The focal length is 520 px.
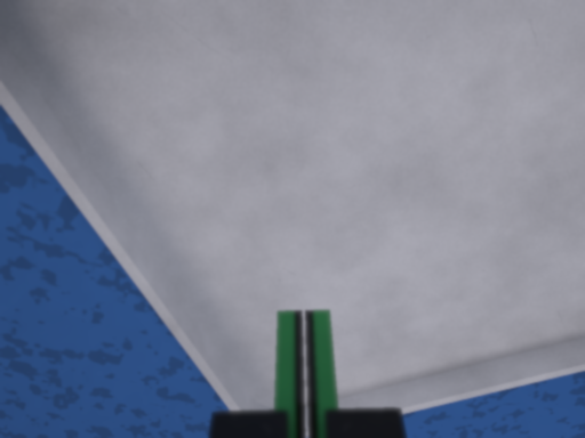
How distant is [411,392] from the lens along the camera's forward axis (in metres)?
0.292

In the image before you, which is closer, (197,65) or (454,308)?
(197,65)

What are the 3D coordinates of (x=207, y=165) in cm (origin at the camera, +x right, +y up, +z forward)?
(-3.5, 2.2, 21.2)

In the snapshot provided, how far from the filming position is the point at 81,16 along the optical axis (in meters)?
0.177

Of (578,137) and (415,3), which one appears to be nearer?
(415,3)

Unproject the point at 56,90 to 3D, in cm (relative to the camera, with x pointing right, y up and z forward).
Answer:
(-8.7, 4.7, 19.1)

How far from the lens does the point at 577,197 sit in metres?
0.227

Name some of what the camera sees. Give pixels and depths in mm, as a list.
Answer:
- tray [327,178]: 217 mm

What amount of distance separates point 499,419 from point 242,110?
0.260 metres

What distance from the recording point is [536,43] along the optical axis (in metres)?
0.187

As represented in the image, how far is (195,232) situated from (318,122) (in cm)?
7.4

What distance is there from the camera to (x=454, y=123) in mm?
204

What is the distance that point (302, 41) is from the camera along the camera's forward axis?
18.4 cm

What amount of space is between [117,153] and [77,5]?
56mm

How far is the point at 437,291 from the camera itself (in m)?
0.257

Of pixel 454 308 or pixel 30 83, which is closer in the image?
pixel 30 83

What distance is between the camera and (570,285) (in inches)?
10.16
